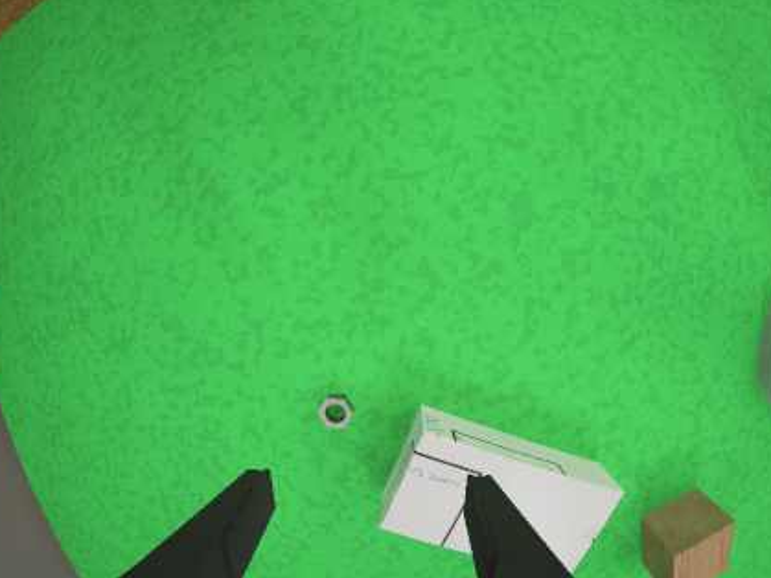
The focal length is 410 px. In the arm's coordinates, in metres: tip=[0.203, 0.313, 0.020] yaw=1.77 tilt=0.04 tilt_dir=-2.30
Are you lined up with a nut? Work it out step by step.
Nut: pixel (333, 420)
Going straight down, the gripper lands at: (385, 401)
Offset right in the image: about -0.026 m
Offset up in the image: about -0.009 m
Image right, in the arm's axes = (cos(yaw), sin(yaw)) = (cos(1.77), sin(1.77)) = (-0.198, 0.980)
Image up, in the arm's axes = (-sin(yaw), cos(yaw)) = (-0.980, -0.198)
Move = offset right * image right + offset up * image up = -0.026 * (-0.198, 0.980) + (-0.009) * (-0.980, -0.198) = (0.014, -0.024) m
Target = tip + move = (0.203, 0.313) + (0.014, -0.024) = (0.217, 0.289) m
Length of the move = sqrt(0.014^2 + (-0.024)^2) = 0.028 m
Lined up (within 0.02 m)? 0.028 >= 0.02, so no
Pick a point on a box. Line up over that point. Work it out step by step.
Box: pixel (523, 470)
Going straight down, the gripper lands at: (385, 401)
Offset right in the image: about 0.067 m
Offset up in the image: about -0.022 m
Image right, in the arm's axes = (cos(yaw), sin(yaw)) = (cos(1.77), sin(1.77)) = (-0.198, 0.980)
Image up, in the arm's axes = (-sin(yaw), cos(yaw)) = (-0.980, -0.198)
Move = offset right * image right + offset up * image up = 0.067 * (-0.198, 0.980) + (-0.022) * (-0.980, -0.198) = (0.008, 0.070) m
Target = tip + move = (0.203, 0.313) + (0.008, 0.070) = (0.211, 0.383) m
Length of the move = sqrt(0.008^2 + 0.070^2) = 0.070 m
Lined up before moving (within 0.02 m)? 0.070 >= 0.02, so no
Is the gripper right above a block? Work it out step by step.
Block: pixel (687, 543)
Going straight down, the gripper lands at: (385, 401)
Offset right in the image: about 0.181 m
Offset up in the image: about -0.083 m
Image right, in the arm's axes = (cos(yaw), sin(yaw)) = (cos(1.77), sin(1.77)) = (-0.198, 0.980)
Image up, in the arm's axes = (-sin(yaw), cos(yaw)) = (-0.980, -0.198)
Move = offset right * image right + offset up * image up = 0.181 * (-0.198, 0.980) + (-0.083) * (-0.980, -0.198) = (0.046, 0.194) m
Target = tip + move = (0.203, 0.313) + (0.046, 0.194) = (0.249, 0.507) m
Length of the move = sqrt(0.046^2 + 0.194^2) = 0.199 m
Lined up (within 0.02 m)? 0.199 >= 0.02, so no
